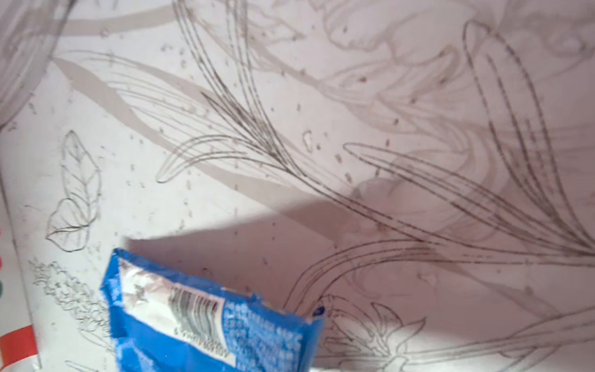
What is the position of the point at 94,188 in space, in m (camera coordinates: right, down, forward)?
(-0.097, 0.002, 0.165)

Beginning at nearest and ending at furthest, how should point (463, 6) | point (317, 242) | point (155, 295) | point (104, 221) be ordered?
point (463, 6), point (317, 242), point (155, 295), point (104, 221)

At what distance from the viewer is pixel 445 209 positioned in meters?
0.101

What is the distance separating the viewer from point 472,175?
9.7 centimetres

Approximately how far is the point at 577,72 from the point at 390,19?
0.046 metres

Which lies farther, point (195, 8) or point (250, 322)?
point (195, 8)

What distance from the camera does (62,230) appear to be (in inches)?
7.17

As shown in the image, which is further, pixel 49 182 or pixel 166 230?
pixel 49 182

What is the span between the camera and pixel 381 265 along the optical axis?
11.0 cm

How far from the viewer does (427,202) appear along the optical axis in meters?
0.102

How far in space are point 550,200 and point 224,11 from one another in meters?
0.110

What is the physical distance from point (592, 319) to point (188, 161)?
135 mm

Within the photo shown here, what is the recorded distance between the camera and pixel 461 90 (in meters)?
0.096

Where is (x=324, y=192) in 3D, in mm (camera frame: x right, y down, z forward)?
(9, 3, 116)

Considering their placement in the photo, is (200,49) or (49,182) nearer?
(200,49)

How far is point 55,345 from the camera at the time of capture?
205 millimetres

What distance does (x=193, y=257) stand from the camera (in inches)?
5.69

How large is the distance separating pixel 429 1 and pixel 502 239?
0.062m

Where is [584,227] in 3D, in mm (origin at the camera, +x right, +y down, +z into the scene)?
(71, 10, 88)

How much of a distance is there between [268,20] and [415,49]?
0.153 ft

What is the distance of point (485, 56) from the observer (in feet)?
0.305

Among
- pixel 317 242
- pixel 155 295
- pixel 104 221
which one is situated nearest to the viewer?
pixel 317 242

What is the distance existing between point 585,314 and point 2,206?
271mm
